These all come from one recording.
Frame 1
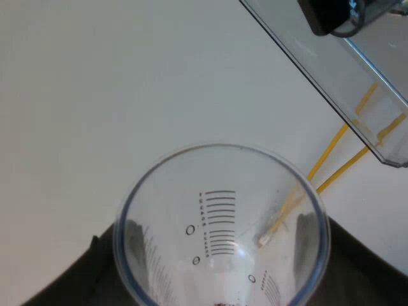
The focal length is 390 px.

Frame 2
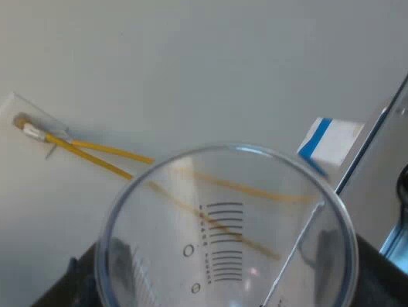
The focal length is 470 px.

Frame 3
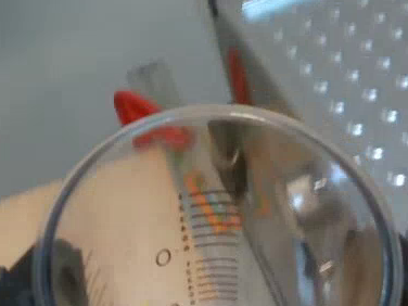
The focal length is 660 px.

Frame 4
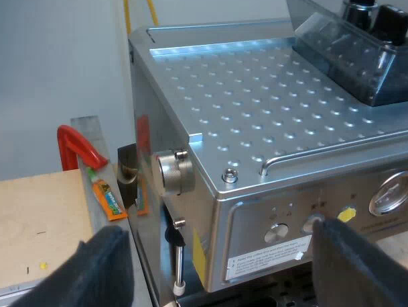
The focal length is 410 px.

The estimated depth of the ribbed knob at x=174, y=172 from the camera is 31.5 centimetres.
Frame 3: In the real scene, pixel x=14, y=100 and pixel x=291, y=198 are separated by 124.3 centimetres, point to point.
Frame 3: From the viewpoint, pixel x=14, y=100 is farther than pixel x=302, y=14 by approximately 91.6 centimetres.
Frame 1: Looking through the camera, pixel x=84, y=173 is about 86.8 centimetres away.
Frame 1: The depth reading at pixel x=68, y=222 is 85.7 centimetres.
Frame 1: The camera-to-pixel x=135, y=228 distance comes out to 11.0 centimetres.
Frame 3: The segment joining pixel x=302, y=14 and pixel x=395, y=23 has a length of 5.3 centimetres.
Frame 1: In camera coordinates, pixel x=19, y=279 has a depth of 83.4 centimetres.
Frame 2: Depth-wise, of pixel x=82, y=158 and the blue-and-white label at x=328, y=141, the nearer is the blue-and-white label at x=328, y=141.
